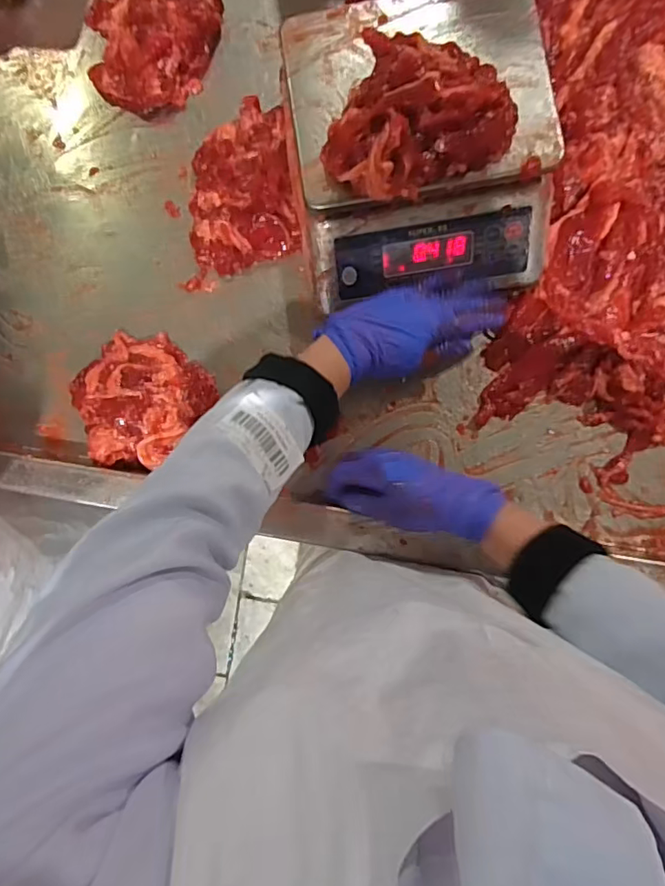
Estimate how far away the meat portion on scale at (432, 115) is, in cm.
43.9
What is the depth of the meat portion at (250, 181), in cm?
57.0
